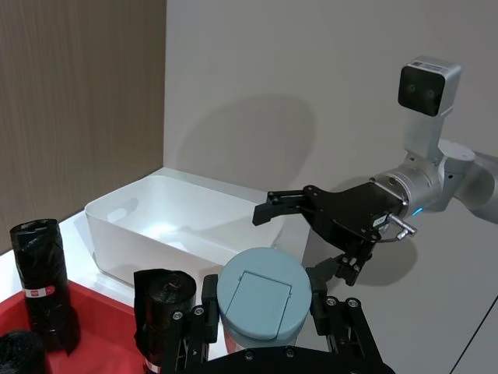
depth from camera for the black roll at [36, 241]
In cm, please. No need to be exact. 33 cm.
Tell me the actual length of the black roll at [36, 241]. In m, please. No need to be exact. 0.16 m.
